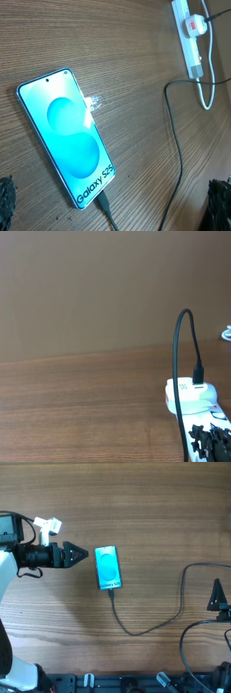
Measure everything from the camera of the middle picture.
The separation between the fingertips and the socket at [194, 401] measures 0.271 m.
